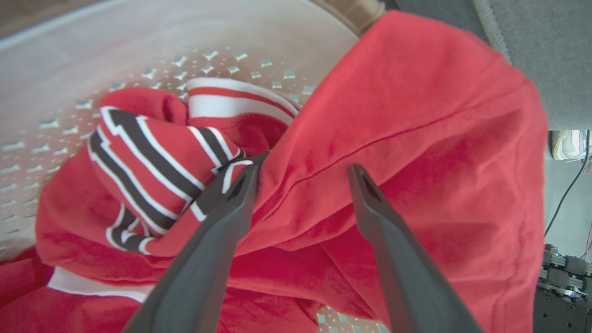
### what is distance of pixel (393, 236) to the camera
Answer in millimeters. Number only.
71

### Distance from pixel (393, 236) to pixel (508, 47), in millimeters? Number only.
241

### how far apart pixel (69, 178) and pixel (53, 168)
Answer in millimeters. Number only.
8

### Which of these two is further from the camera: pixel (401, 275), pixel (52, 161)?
pixel (52, 161)

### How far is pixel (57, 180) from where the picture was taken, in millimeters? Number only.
107

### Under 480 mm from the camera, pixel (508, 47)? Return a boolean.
true

